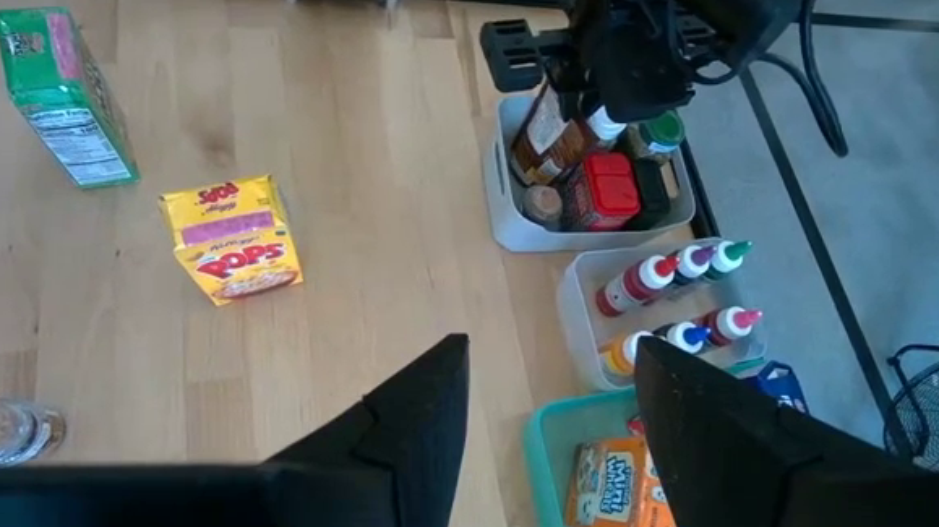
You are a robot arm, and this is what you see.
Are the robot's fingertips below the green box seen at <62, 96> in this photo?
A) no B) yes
B
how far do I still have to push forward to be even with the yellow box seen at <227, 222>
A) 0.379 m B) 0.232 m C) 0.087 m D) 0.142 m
B
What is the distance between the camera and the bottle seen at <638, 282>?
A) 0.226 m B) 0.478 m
B
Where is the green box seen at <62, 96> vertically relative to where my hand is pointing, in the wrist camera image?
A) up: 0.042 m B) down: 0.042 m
A
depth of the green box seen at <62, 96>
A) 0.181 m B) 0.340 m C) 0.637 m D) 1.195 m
B
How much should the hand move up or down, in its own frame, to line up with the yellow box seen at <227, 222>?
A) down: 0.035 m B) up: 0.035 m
A
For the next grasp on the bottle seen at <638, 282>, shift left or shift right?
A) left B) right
B
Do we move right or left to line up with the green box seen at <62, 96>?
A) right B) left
B
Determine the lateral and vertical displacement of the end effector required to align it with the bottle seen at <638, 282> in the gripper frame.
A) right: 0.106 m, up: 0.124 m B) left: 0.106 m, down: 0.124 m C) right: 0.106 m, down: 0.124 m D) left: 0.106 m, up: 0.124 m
C
